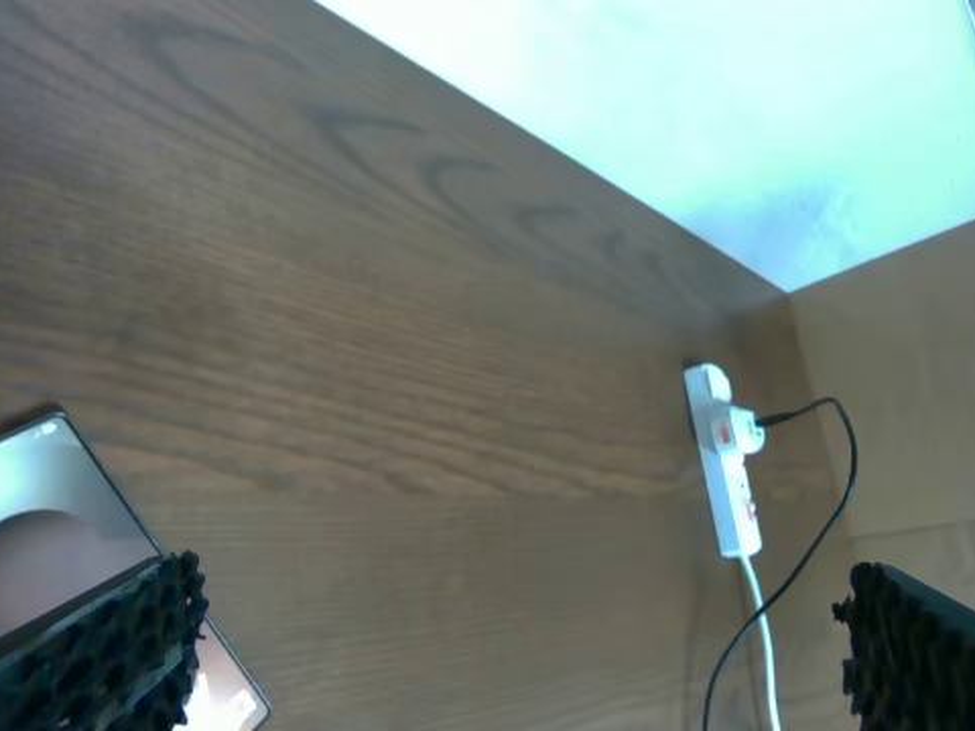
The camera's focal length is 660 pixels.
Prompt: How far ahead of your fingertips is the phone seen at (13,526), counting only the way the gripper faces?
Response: 12.8 cm.

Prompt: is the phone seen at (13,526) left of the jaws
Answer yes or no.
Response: Yes.

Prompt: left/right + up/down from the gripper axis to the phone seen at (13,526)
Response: 20.3 cm to the left, then 9.4 cm down.

